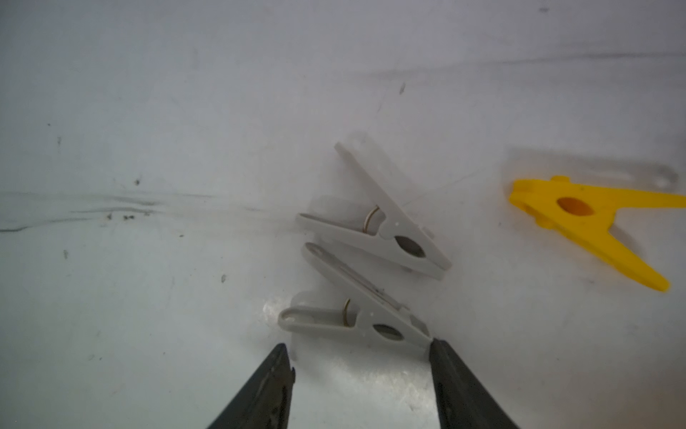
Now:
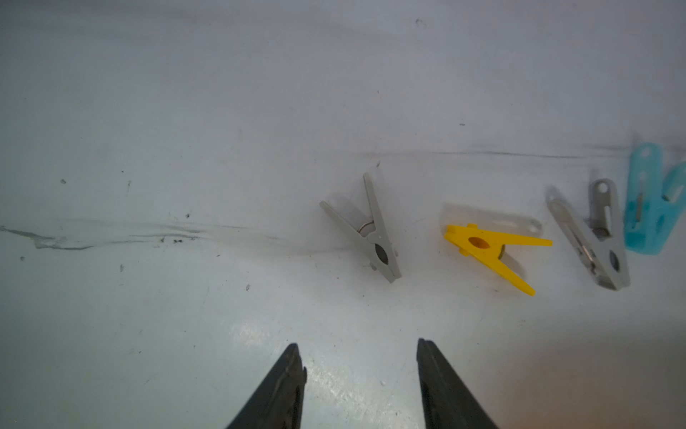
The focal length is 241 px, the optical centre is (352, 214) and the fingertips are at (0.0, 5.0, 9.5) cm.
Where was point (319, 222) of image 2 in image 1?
[316, 184]
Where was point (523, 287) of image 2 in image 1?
[645, 276]
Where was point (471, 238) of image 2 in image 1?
[562, 199]
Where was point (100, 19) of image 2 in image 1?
out of view
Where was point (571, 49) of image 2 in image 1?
out of view
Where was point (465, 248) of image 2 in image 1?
[550, 216]
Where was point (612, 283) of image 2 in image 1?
out of view
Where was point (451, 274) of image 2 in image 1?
[521, 258]
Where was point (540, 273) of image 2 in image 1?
[670, 252]
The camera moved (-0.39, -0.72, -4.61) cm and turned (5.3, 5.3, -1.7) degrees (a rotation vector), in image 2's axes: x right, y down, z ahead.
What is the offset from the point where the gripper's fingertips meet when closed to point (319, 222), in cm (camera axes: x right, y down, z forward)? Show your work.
Same point in image 1: (316, 184)
Lens distortion: small
Corrected for the turn = (316, 184) rotated by (-5.3, -5.3, 1.7) degrees = (294, 205)
Disparity in x = 294 - 319 = -25 px
Pixels from centre = 294 - 352 = -58 px
Depth = (focal length * move right - pixels from centre * move ahead) / disparity = (241 * (-0.39) - (-58) * (-4.61)) / (-25) = (-93.99 - 267.38) / (-25) = -361.37 / (-25) = 14.5 cm
Right of the camera = (x - centre x) * depth / focal length = (319 - 352) * 14.5 / 241 = -2.0 cm
Down from the camera = (y - centre y) * depth / focal length = (222 - 214) * 14.5 / 241 = 0.5 cm
Offset = (right, down, depth) - fingertips = (-2.0, 0.5, 14.5) - (0.0, 5.0, 9.5) = (-2.0, -4.5, 5.0) cm
Would closing now pinch that exact spot? no
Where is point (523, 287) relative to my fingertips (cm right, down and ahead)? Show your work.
Same point in image 1: (645, 276)
Lens distortion: small
Corrected for the turn = (645, 276) rotated by (-5.3, -5.3, 1.7) degrees = (600, 301)
Disparity in x = 600 - 523 = 77 px
Pixels from centre = 600 - 352 = 248 px
Depth = (focal length * move right - pixels from centre * move ahead) / disparity = (241 * (-0.39) - 248 * (-4.61)) / 77 = (-93.99 - (-1143.28)) / 77 = 1049.29 / 77 = 13.6 cm
Right of the camera ≈ 9.7 cm
Down from the camera ≈ 3.8 cm
Offset = (right, down, depth) - fingertips = (9.7, 3.8, 13.6) - (0.0, 5.0, 9.5) = (9.7, -1.2, 4.1) cm
Would closing now pinch that exact spot? no
